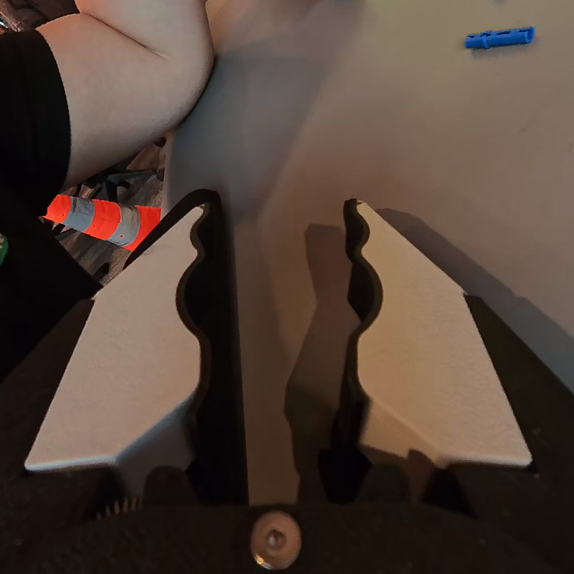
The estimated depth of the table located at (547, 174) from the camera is five inches.
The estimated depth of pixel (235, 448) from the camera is seven inches.
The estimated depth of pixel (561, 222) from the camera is five inches.
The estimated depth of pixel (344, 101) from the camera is eight inches.
